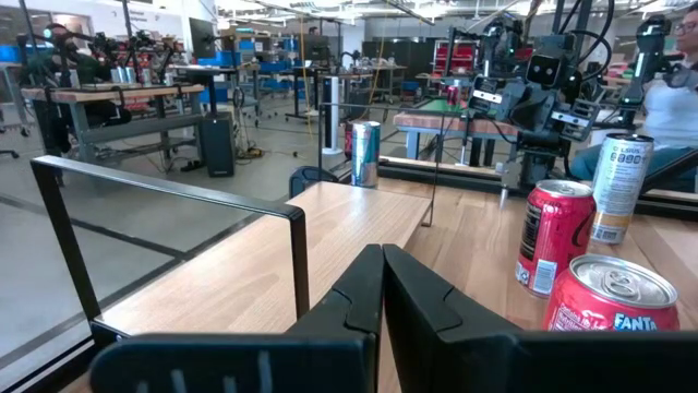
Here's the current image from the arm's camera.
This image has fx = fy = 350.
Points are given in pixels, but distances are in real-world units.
Can you estimate how far the point at x=75, y=66 is from the point at x=549, y=247?
=> Just about 347.6 centimetres.
Can you estimate how far the point at x=521, y=314 is from the point at x=492, y=281?
=> Just about 6.3 centimetres.
Can you estimate how far the point at x=86, y=347 is from the point at x=592, y=289?
=> Just about 37.3 centimetres.
Depth ordering question: the point at x=492, y=281 in front of the point at x=521, y=314 relative to the camera? Write 1 for yes and 0 for no.
=> 0
Work out how far the point at x=592, y=289 is from the camera's viewpoint.
=> Roughly 20.5 centimetres.
